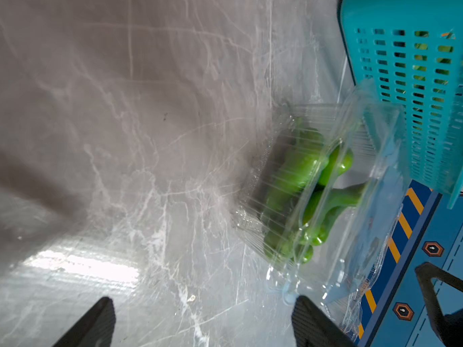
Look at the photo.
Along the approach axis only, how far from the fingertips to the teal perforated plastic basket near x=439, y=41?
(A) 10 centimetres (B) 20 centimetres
A
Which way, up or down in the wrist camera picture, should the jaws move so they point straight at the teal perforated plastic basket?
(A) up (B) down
A
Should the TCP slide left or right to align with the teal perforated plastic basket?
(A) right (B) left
A
